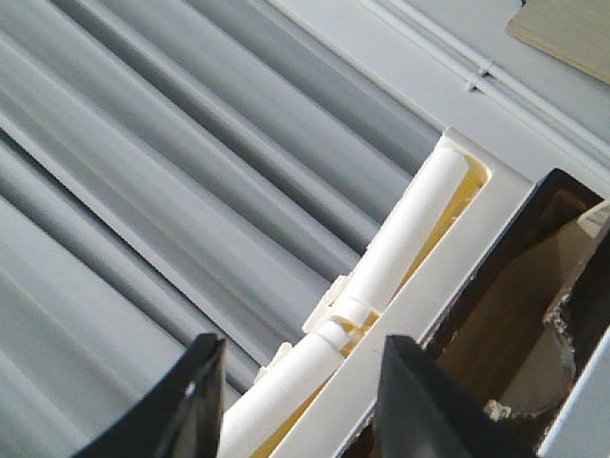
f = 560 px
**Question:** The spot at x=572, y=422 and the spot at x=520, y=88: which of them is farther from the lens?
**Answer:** the spot at x=520, y=88

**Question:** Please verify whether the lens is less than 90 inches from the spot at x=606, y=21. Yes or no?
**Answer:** yes

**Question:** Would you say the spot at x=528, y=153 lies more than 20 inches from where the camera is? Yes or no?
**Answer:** yes

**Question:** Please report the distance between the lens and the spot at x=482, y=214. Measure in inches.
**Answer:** 14.3 inches

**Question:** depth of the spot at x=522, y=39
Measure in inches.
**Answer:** 40.6 inches

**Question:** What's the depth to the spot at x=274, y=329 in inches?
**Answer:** 32.6 inches

